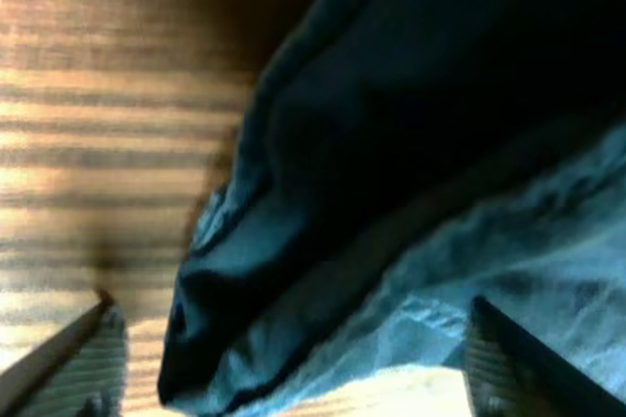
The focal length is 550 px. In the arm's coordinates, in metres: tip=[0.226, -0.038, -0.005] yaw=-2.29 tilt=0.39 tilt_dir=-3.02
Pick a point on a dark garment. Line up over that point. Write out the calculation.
Dark garment: at (542, 139)
Spot straight below the gripper: (293, 327)
Gap right in the image ≈ 0.040 m
Gap up in the image ≈ 0.031 m
Image right, in the arm's axes = (cos(yaw), sin(yaw)) = (cos(-2.29), sin(-2.29)) = (-0.659, -0.752)
Image up, in the arm's axes = (-sin(yaw), cos(yaw)) = (0.752, -0.659)
Move = gap right · image right + gap up · image up = 0.040 · (-0.659, -0.752) + 0.031 · (0.752, -0.659) = (-0.003, -0.051) m
New position = tip + move = (0.226, -0.038) + (-0.003, -0.051) = (0.223, -0.089) m
Length of the move = √((-0.003)² + (-0.051)²) = 0.051 m
Lined up already (within 0.02 m)? 0.051 ≥ 0.02, so no
